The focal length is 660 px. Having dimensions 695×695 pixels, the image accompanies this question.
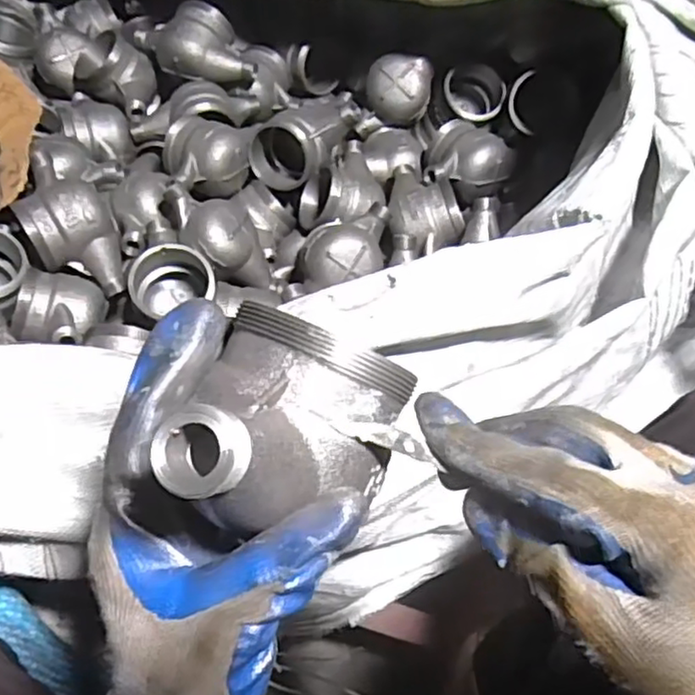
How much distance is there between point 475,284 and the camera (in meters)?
0.421

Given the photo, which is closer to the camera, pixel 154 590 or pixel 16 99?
pixel 154 590

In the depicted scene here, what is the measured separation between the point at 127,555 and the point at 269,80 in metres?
0.749

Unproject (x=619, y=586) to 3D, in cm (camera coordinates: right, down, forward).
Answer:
(8.5, 7.4, 20.6)

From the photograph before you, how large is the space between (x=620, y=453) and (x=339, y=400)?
9.6cm

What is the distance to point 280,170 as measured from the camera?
2.594 ft

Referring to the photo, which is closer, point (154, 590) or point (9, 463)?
point (154, 590)

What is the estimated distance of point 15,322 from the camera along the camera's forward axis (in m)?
0.619

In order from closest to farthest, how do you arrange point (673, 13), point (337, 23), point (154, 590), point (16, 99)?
point (154, 590)
point (673, 13)
point (16, 99)
point (337, 23)

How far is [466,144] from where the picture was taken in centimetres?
75.7

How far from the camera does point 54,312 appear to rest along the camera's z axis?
625 mm

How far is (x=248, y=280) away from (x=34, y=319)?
21.1 centimetres

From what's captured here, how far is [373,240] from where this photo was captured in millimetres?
680

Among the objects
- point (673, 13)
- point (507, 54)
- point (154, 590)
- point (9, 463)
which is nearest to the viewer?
point (154, 590)

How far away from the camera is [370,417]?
23.9 centimetres

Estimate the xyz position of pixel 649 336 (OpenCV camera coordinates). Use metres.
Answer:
(0.257, -0.009, 0.564)

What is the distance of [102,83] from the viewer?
0.816m

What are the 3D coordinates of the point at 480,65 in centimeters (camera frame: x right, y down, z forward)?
(16.0, -33.9, 79.9)

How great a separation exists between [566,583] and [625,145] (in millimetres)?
360

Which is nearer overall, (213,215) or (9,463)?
(9,463)

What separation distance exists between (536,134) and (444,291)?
17.73 inches

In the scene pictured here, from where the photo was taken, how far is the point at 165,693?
21.6cm

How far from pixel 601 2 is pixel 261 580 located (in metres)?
0.606
